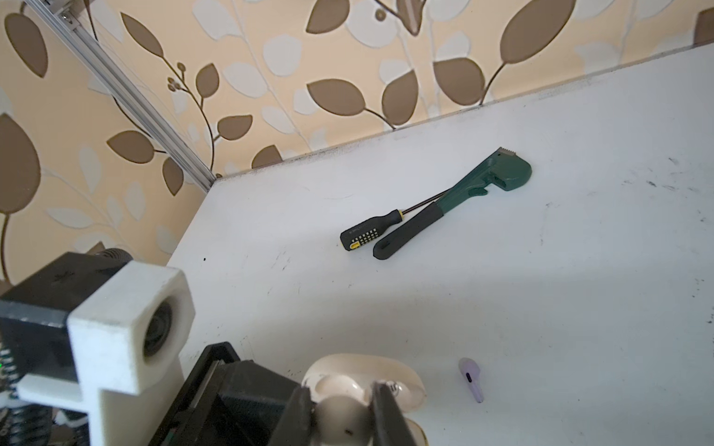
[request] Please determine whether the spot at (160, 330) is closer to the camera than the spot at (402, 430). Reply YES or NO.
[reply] NO
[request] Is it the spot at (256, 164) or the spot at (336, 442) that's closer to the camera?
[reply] the spot at (336, 442)
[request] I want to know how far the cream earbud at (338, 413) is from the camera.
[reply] approximately 9.6 cm
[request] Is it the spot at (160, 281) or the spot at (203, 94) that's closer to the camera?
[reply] the spot at (160, 281)
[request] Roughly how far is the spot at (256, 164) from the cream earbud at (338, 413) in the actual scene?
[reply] approximately 74.1 cm
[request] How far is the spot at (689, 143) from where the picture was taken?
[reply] approximately 36.4 cm
